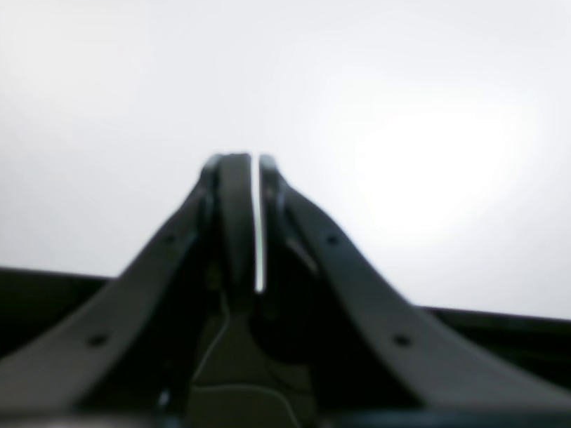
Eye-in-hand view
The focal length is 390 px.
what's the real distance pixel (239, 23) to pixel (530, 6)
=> Approximately 20.8cm
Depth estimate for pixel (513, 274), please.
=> Approximately 22.7cm
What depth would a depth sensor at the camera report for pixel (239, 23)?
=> Approximately 21.6cm
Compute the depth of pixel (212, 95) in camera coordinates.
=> Approximately 20.1cm
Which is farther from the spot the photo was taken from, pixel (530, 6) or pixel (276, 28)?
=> Pixel (530, 6)
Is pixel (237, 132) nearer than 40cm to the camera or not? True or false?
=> True
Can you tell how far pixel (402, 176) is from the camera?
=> Approximately 22.0cm
